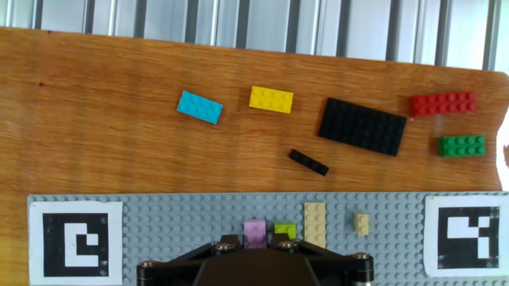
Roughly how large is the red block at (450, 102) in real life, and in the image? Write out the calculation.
Real span: about 5.1 cm
Edges: (410, 106), (475, 101)
Apparent span = sqrt((475 - 410)^2 + (106 - 101)^2) = 65 px
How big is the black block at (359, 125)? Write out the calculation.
Real span: about 6.3 cm
Edges: (323, 116), (401, 137)
Apparent span = sqrt((401 - 323)^2 + (137 - 116)^2) = 81 px
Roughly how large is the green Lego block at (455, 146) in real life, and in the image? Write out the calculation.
Real span: about 3.4 cm
Edges: (439, 147), (484, 145)
Apparent span = sqrt((484 - 439)^2 + (147 - 145)^2) = 45 px
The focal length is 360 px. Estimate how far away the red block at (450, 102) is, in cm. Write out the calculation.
Depth = focal length * real span / apparent span = 360 * 5.1 / 65 = 28.2 cm
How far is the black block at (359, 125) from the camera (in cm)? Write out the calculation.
Depth = focal length * real span / apparent span = 360 * 6.3 / 81 = 28.0 cm
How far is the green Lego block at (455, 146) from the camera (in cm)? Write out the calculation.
Depth = focal length * real span / apparent span = 360 * 3.4 / 45 = 27.2 cm
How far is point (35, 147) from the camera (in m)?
0.281
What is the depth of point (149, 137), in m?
0.283
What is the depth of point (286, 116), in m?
0.285
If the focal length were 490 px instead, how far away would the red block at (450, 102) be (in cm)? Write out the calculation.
Depth = focal length * real span / apparent span = 490 * 5.1 / 65 = 38.4 cm
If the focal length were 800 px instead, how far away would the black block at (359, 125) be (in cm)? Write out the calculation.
Depth = focal length * real span / apparent span = 800 * 6.3 / 81 = 62.2 cm
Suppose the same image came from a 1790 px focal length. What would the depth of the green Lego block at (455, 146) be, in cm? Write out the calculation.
Depth = focal length * real span / apparent span = 1790 * 3.4 / 45 = 135.2 cm
